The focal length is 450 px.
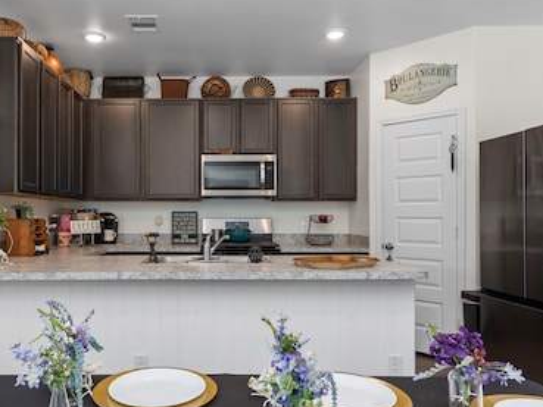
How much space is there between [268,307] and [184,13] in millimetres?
2088

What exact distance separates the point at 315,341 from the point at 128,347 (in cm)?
94

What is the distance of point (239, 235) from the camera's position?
4.28 meters

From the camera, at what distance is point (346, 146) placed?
14.4 feet

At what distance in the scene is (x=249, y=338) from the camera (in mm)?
2250

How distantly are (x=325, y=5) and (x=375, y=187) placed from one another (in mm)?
1656

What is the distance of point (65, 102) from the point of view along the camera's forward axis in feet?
11.1

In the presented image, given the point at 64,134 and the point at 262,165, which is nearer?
the point at 64,134

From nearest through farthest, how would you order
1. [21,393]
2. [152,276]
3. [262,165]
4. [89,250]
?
1. [21,393]
2. [152,276]
3. [89,250]
4. [262,165]

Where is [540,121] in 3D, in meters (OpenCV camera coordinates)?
(2.01, -0.62, 3.79)

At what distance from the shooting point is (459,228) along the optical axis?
12.3 ft

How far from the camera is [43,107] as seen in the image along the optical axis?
2876 millimetres

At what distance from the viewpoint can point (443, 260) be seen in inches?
150

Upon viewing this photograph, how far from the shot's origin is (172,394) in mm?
1073

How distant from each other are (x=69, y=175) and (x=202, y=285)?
195 centimetres

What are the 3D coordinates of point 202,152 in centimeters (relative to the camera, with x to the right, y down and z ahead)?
(-67, -49, 422)

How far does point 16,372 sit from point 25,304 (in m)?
0.34

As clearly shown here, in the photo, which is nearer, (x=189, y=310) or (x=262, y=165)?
(x=189, y=310)

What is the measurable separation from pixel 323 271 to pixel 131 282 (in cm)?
94

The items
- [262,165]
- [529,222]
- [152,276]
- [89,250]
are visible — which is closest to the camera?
[152,276]

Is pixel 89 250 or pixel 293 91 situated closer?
pixel 89 250

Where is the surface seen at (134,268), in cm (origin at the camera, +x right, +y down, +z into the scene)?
(-69, 33, 216)

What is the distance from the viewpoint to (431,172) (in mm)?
3889
